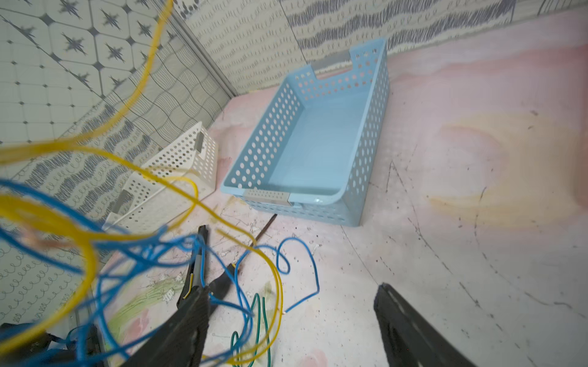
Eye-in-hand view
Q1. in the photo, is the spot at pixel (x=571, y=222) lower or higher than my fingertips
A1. higher

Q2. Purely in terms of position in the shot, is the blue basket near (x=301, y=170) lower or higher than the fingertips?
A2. higher

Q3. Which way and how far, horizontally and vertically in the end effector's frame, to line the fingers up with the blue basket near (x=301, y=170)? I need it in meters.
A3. 0.015 right / 0.065 down

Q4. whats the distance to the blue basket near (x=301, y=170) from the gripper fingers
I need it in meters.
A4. 0.286

